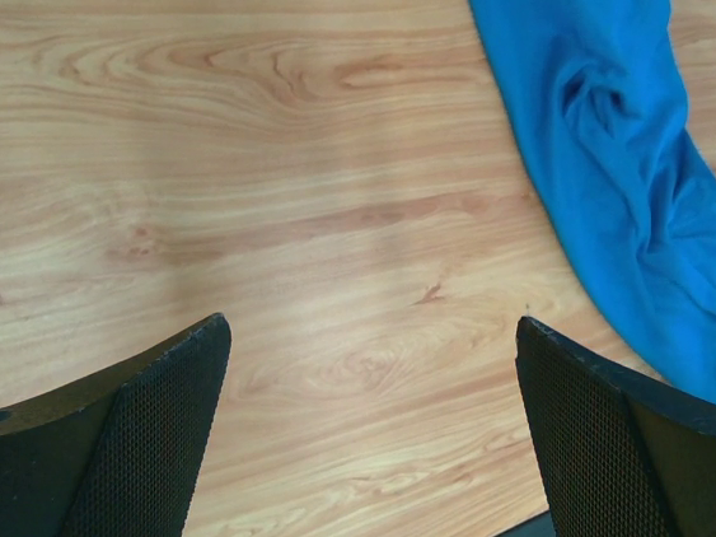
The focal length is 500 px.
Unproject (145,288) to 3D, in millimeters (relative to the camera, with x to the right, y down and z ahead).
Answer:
(-122, 11, 290)

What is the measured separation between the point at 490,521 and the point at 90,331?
32.0 cm

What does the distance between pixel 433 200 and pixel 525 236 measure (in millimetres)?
87

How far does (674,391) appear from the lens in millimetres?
90

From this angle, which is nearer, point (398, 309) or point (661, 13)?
point (398, 309)

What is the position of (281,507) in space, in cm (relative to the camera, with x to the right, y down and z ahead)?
(-5.0, 15.6, 32.5)

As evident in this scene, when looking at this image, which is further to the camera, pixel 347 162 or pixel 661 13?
pixel 661 13

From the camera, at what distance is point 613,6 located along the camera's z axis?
39.1 cm

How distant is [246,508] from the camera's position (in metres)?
0.317

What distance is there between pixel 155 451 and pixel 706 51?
22.21 inches

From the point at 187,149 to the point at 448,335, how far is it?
217 mm

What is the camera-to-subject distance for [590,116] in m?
0.393

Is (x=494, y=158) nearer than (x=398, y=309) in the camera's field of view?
No

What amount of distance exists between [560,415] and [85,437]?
0.095m

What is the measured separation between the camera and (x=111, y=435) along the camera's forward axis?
0.085 metres

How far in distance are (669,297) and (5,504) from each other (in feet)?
1.619

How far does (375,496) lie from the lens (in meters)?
0.350

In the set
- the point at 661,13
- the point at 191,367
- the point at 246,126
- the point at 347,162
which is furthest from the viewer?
the point at 661,13

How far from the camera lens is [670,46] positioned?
1.397 ft

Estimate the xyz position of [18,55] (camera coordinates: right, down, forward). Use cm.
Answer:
(-17.8, -11.1, 26.2)

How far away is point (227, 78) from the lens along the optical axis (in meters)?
0.299

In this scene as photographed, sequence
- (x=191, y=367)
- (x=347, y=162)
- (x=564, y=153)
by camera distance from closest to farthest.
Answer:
(x=191, y=367) < (x=347, y=162) < (x=564, y=153)

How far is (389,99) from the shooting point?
13.31 inches
